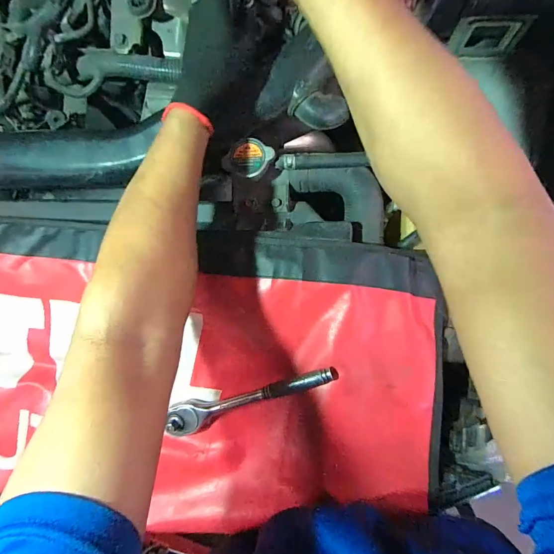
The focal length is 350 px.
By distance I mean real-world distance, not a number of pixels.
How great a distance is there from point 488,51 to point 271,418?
1.974 ft

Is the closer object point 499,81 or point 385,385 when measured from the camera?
point 385,385

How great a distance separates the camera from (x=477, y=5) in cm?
44.5

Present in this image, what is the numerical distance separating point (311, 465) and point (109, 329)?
25.7cm

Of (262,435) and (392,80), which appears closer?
(392,80)

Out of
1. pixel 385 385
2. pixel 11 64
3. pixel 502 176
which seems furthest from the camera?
pixel 11 64

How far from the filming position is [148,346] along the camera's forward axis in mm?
253

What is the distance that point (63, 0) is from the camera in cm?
41.6

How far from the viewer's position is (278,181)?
40.7 cm

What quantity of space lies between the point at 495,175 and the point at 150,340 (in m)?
0.25

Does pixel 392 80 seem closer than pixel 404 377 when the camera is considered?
Yes

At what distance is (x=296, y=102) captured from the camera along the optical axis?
0.39 m

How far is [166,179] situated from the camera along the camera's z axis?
29.7 cm

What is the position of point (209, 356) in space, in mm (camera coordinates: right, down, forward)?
(-78, 91, 396)

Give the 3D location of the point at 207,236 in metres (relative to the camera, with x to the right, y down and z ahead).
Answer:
(-0.079, -0.046, 0.397)

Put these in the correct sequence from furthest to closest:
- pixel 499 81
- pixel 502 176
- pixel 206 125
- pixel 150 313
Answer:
1. pixel 499 81
2. pixel 206 125
3. pixel 150 313
4. pixel 502 176

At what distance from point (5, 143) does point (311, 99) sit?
34.7 centimetres

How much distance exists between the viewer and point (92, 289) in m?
0.25

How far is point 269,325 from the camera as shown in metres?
0.38

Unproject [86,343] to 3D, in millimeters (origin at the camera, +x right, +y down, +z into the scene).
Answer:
(-129, 45, 236)

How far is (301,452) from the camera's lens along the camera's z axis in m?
0.37

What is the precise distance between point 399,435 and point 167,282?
0.28 metres

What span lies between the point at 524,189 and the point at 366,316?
0.628 ft
